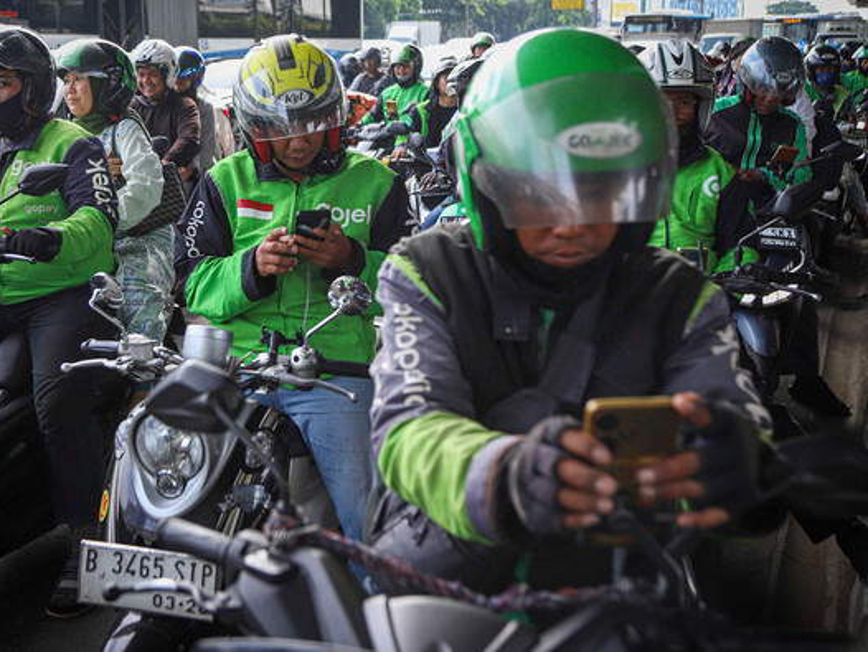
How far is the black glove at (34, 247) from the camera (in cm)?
336.5
